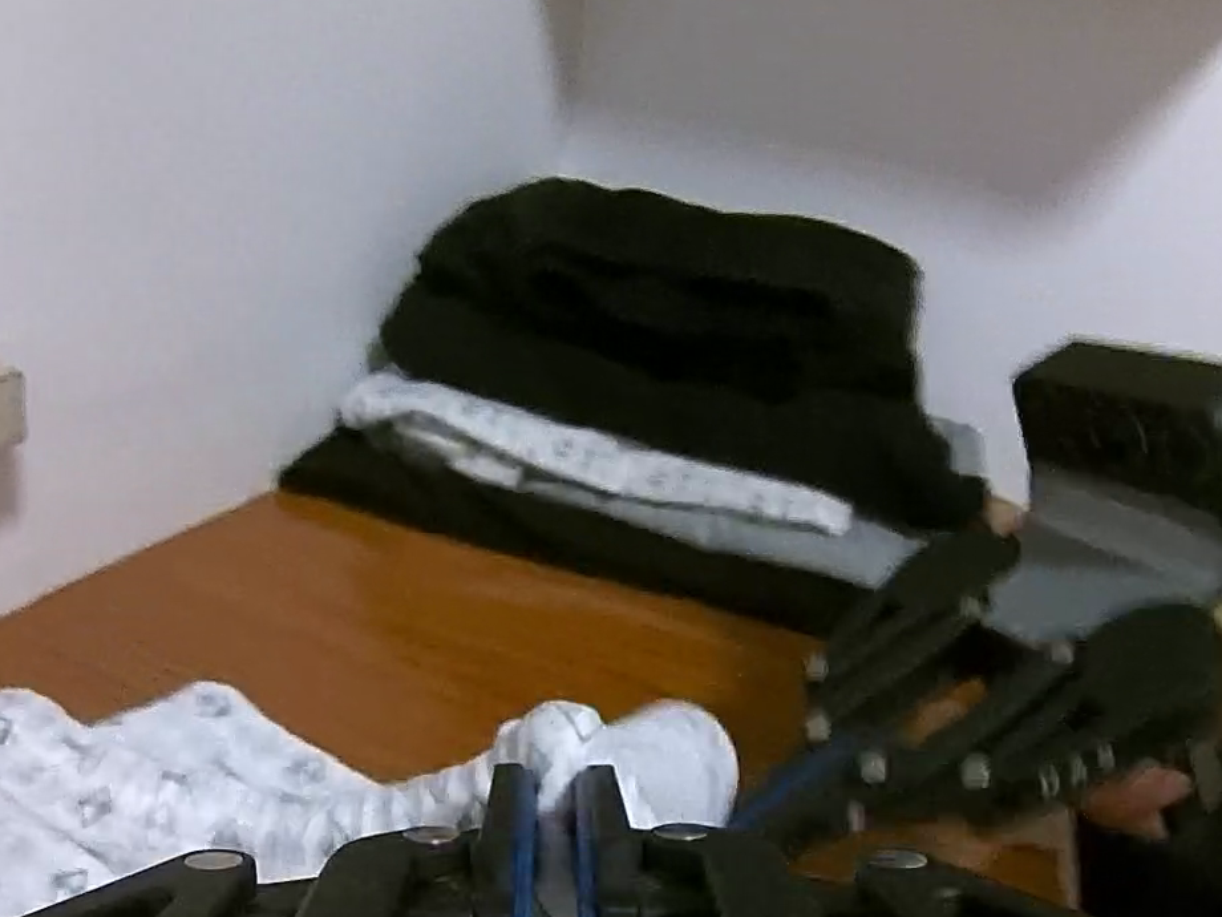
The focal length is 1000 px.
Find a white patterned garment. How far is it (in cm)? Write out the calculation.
Position in the image: (485, 440)
Edges: (344, 400), (793, 527)
Apparent size = √((793 - 344)² + (527 - 400)²) = 467 px
Actual size ≈ 25.4 cm
Distance = focal length × actual size / apparent size = 1000 × 25.4 / 467 = 54.4 cm
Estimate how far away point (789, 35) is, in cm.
66.2
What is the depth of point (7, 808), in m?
0.23
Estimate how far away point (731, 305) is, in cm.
48.3
